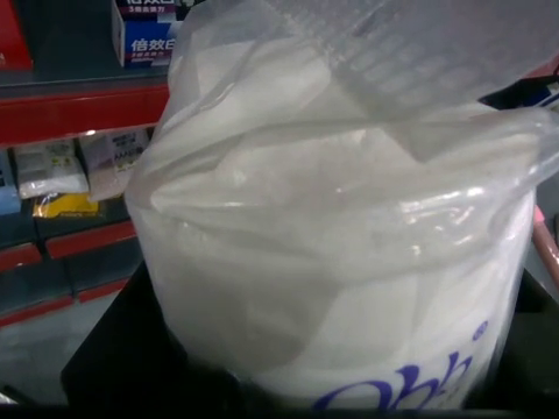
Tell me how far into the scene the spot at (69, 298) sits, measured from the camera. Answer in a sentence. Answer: The range from the camera to the spot at (69, 298) is 39.9 in.
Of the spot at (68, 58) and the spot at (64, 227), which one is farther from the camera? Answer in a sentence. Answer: Between the spot at (64, 227) and the spot at (68, 58), the greater distance from the camera belongs to the spot at (64, 227).
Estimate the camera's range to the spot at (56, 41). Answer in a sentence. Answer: The spot at (56, 41) has a depth from the camera of 12.6 in.
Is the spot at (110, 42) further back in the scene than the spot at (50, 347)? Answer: nope
